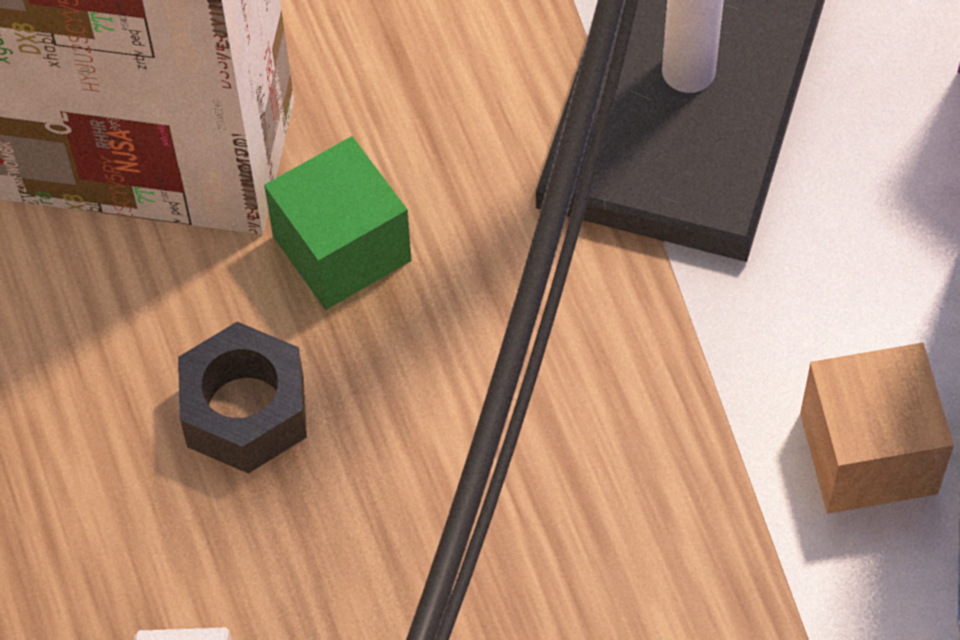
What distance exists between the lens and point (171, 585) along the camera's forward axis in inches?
32.91

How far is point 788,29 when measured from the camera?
0.912 metres

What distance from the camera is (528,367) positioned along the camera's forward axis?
0.710 metres

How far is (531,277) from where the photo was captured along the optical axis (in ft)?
2.188

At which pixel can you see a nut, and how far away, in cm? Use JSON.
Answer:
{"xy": [232, 364], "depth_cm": 86.0}

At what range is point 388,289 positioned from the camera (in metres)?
0.884

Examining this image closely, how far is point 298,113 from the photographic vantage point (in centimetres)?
91.7

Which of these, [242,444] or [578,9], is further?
[578,9]

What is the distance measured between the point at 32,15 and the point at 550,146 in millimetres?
195

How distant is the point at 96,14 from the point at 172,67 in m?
0.031

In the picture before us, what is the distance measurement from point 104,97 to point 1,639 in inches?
6.71

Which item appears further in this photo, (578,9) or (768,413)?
(578,9)

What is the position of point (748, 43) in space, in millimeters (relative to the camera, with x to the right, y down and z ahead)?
(91, -94, 909)

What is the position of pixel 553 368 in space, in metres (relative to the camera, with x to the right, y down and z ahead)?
(0.024, 0.016, 0.869)

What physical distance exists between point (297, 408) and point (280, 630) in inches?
2.73

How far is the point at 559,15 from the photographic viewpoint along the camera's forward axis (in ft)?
3.066

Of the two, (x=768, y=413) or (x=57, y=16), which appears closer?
(x=57, y=16)

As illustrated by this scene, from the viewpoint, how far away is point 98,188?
0.884 metres

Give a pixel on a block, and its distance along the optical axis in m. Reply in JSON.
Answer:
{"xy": [339, 222], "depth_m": 0.858}
